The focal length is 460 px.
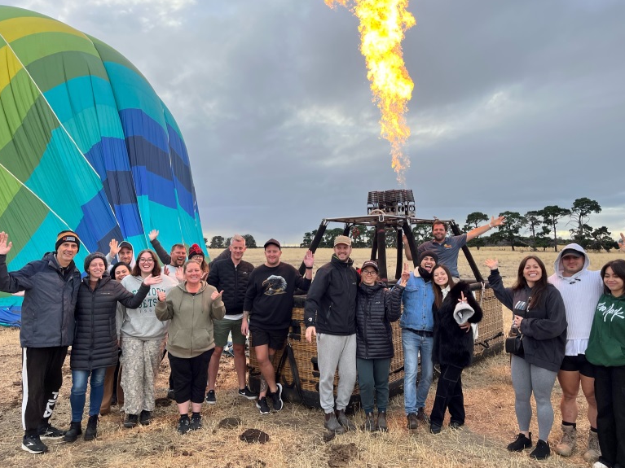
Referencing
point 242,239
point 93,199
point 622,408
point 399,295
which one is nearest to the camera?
point 622,408

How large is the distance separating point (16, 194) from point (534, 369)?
1008cm

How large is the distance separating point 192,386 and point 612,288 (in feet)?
13.2

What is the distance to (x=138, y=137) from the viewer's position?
1115cm

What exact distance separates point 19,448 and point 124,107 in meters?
8.77

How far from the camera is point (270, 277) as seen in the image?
5.13 metres

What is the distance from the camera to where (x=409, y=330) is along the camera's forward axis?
4786mm

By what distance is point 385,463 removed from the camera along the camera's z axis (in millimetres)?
3923

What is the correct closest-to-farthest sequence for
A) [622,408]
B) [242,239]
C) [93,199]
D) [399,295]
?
[622,408]
[399,295]
[242,239]
[93,199]

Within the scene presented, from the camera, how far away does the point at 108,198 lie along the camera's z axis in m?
10.2

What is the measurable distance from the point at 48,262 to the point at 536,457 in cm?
476

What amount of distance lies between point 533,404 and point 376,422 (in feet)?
6.80

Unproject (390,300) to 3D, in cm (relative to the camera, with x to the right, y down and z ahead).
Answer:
(79, 68, 464)

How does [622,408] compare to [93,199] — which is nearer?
[622,408]

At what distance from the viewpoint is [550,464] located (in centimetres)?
387

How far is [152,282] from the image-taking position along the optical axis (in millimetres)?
4555

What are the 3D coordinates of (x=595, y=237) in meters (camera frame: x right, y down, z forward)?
(29.05, 0.34, 46.94)

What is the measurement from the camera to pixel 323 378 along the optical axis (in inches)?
185

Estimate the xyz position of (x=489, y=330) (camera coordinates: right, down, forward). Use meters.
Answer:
(2.85, 1.55, 7.37)

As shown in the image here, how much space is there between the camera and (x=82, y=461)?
13.3 feet

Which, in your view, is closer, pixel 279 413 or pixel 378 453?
pixel 378 453

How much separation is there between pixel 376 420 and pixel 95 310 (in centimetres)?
305
